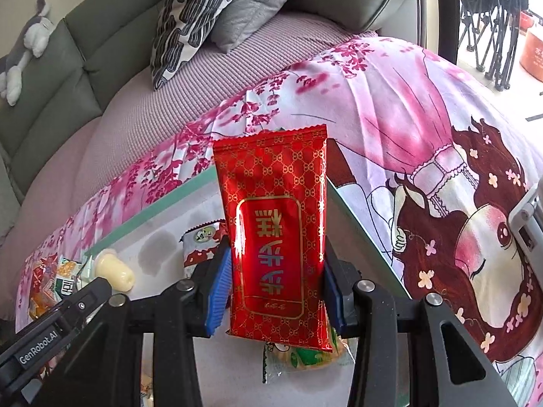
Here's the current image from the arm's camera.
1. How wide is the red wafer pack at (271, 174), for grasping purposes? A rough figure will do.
4 cm
